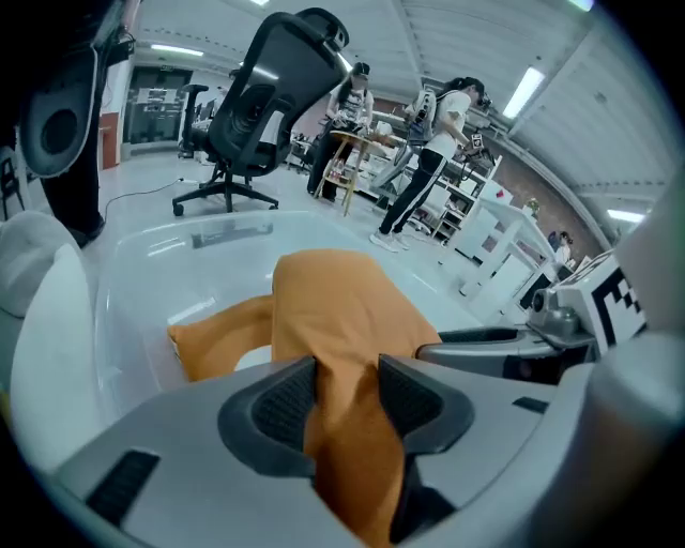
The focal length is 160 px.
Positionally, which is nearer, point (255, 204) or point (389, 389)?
point (389, 389)

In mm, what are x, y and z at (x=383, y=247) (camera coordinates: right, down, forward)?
(308, -231, 1261)

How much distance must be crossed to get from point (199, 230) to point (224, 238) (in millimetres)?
49

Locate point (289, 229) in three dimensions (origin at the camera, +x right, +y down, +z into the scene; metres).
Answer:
(-0.131, -0.111, 0.362)

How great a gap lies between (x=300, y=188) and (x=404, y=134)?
2728mm

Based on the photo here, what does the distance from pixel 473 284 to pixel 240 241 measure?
1.568 metres

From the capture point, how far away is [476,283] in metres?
1.150

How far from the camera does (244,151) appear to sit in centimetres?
52.9

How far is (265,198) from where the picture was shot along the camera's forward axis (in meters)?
0.925

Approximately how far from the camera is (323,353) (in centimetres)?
9.8

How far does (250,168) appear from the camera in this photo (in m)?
0.637

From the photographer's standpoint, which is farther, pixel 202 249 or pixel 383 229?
pixel 383 229

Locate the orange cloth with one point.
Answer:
[332,304]

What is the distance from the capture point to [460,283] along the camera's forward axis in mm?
1435

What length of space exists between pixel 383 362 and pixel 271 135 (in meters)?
0.917

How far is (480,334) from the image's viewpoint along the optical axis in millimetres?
130

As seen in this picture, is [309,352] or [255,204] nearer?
[309,352]

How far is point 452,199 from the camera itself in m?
2.572
